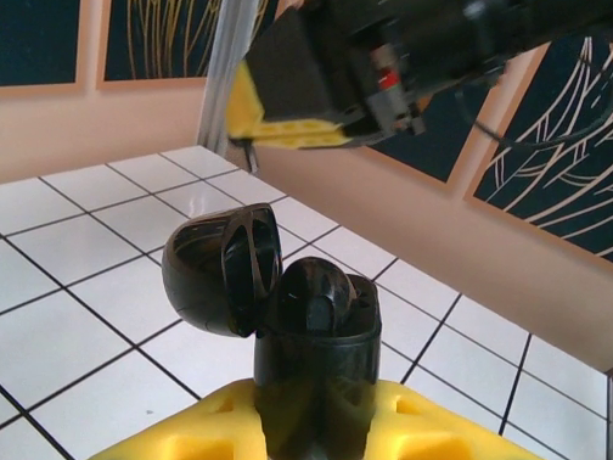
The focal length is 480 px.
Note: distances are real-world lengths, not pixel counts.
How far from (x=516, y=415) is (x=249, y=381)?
48.4 centimetres

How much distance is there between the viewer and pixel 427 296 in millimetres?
632

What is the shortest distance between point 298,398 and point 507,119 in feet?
2.134

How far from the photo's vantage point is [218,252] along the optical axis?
7.1 cm

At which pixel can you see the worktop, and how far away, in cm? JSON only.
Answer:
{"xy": [24, 320], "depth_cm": 40.3}

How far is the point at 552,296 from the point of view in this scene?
0.668 meters

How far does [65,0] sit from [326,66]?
0.461 metres

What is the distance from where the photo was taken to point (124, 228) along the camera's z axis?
0.561 meters

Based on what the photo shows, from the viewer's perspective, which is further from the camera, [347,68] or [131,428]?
[131,428]

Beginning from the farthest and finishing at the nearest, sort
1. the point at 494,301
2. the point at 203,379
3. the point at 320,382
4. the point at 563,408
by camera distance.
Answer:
1. the point at 494,301
2. the point at 563,408
3. the point at 203,379
4. the point at 320,382

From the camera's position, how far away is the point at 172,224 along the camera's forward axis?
0.600m

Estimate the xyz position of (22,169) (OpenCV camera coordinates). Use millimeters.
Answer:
(-355, -75, 595)

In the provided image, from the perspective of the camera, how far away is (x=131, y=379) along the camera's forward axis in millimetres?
386

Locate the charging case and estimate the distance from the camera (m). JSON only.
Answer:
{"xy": [319, 357], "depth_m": 0.069}

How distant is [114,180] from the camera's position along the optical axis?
0.650 m

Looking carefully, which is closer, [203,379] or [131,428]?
[131,428]

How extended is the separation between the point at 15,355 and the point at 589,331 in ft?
2.236

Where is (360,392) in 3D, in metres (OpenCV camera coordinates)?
(0.008, 0.025, 0.072)

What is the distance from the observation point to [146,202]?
0.624m
